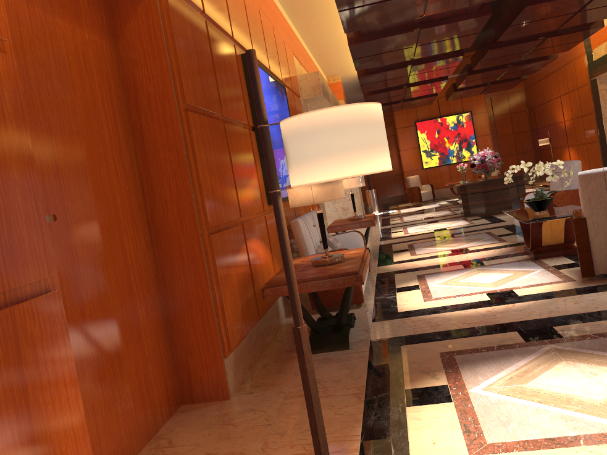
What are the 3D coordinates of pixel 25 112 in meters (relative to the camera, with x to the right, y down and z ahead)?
(-0.96, -0.40, 1.86)

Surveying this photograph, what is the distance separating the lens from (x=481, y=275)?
228 inches

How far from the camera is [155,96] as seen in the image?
3370 millimetres

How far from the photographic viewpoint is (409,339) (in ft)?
13.3

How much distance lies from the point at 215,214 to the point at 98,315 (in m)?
1.12

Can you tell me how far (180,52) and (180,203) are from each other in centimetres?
97

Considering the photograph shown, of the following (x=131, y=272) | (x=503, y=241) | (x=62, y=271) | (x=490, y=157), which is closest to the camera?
(x=62, y=271)

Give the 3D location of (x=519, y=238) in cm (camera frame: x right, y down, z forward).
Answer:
(304, 15, 774)

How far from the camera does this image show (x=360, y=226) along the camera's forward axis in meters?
7.97

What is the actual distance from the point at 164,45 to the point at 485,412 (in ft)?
9.00

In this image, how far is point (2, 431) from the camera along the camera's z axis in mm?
1529

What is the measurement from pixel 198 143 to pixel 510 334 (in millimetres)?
2466

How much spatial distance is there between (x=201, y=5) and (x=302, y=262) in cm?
222

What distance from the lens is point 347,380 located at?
3.46 meters

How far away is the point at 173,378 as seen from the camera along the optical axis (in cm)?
349

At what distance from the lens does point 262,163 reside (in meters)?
5.19

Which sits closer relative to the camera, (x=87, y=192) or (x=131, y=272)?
(x=87, y=192)

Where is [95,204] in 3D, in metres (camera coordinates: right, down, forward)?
(-1.10, -0.12, 2.89)

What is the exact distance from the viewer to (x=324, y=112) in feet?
4.72

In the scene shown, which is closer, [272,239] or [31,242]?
[31,242]

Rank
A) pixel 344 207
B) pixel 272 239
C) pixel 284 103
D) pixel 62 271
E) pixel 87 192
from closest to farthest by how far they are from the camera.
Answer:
pixel 62 271
pixel 87 192
pixel 272 239
pixel 284 103
pixel 344 207

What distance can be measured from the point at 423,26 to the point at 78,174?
678 cm

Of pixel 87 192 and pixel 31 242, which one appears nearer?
pixel 31 242
